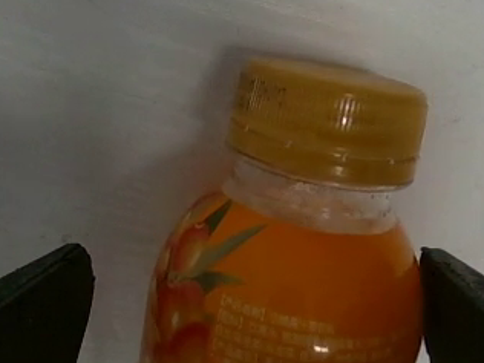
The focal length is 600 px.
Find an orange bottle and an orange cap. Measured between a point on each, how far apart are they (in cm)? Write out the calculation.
Orange bottle: at (282, 331), depth ≈ 11.0 cm
Orange cap: at (334, 124), depth ≈ 11.2 cm
Difference in the image plane ≈ 3.9 cm
Depth difference = 11.2 − 11.0 = 0.2 cm
Distance = √(difference in the image plane² + depth difference²) = √(3.9² + 0.2²) = 3.9 cm
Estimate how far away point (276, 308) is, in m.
0.110
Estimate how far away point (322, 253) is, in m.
0.114
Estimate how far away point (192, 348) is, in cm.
11.7
